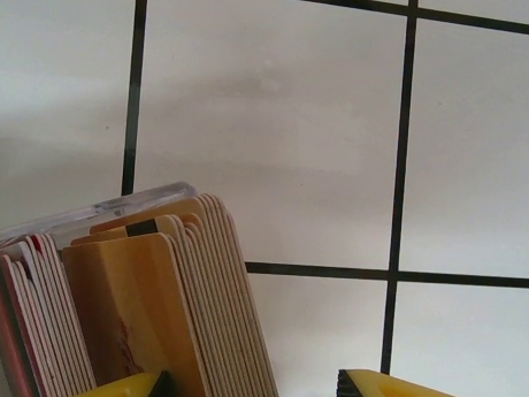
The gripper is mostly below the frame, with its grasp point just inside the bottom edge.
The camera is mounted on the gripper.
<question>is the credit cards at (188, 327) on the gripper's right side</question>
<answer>nope</answer>
